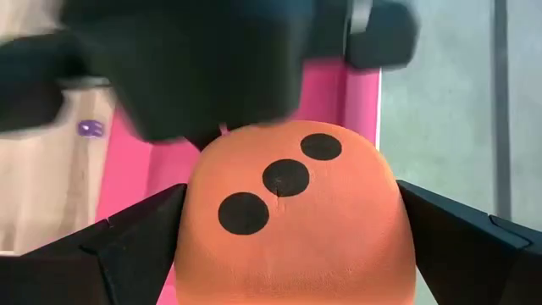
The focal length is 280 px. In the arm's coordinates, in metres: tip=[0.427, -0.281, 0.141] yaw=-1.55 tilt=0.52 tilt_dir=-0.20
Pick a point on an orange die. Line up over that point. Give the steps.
Orange die: at (291, 211)
Spot straight below the gripper: (296, 198)
Offset right in the picture ≈ -0.005 m
Offset up in the picture ≈ -0.004 m
Picture right, in the arm's axes = (cos(yaw), sin(yaw)) = (cos(-1.55), sin(-1.55)) = (0.021, -1.000)
Picture up, in the arm's axes = (-sin(yaw), cos(yaw)) = (1.000, 0.021)
Move = offset right · picture right + offset up · picture up = -0.005 · (0.021, -1.000) + (-0.004) · (1.000, 0.021) = (-0.004, 0.005) m
Goal = tip + move = (0.427, -0.281) + (-0.004, 0.005) = (0.423, -0.276) m
Length of the move = √((-0.004)² + 0.005²) = 0.006 m
Lined up before moving (within 0.02 m)? 0.006 < 0.02, so yes
